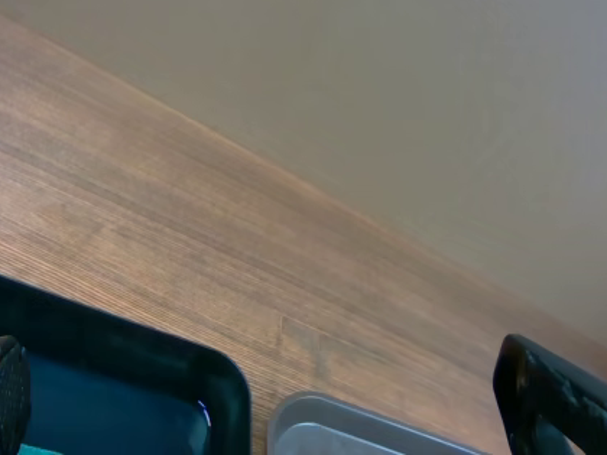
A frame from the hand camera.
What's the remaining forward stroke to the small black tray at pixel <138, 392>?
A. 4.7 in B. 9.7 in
A
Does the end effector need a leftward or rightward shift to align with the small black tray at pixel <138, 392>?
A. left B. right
A
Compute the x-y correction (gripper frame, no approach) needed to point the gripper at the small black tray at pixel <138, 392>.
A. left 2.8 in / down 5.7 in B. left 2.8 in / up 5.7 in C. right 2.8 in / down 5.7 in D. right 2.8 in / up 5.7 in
A
